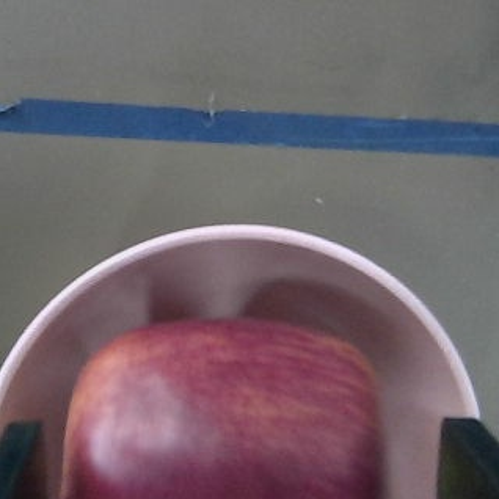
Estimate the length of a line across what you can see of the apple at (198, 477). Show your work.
Physical size ≈ 7.6 cm
Edges: (63, 477), (380, 477)
Size in the image = 380 − 63 = 317 px
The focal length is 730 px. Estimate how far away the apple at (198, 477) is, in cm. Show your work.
Depth = focal length × physical size / size in the image = 730 × 7.6 / 317 = 17.5 cm
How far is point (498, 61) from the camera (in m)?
0.213
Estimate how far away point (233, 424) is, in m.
0.171
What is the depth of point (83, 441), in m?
0.175
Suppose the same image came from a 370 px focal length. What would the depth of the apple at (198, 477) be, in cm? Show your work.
Depth = focal length × physical size / size in the image = 370 × 7.6 / 317 = 8.9 cm
